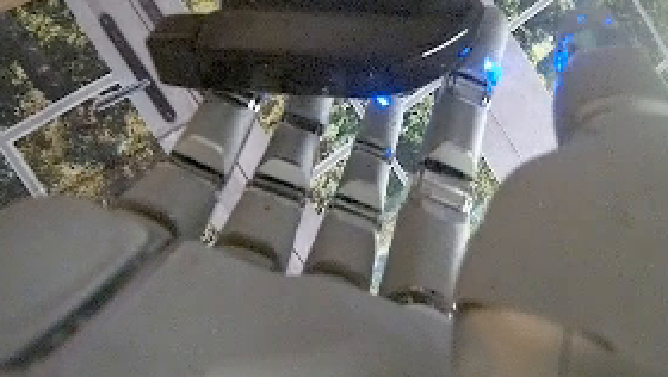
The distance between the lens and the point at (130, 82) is 603 mm.
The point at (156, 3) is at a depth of 617 mm.
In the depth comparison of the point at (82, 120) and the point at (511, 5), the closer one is the point at (82, 120).
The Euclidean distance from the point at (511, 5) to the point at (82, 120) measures 572 mm.
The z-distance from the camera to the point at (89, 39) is 596 mm.
